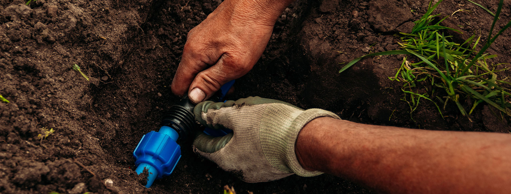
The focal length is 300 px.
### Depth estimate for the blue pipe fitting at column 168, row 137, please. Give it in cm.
38.3

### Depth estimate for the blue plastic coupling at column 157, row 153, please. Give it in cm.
36.9

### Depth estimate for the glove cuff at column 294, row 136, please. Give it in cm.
32.3

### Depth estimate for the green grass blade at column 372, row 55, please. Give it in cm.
38.7

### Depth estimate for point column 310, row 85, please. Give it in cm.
43.5

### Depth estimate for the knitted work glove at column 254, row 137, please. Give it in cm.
36.2

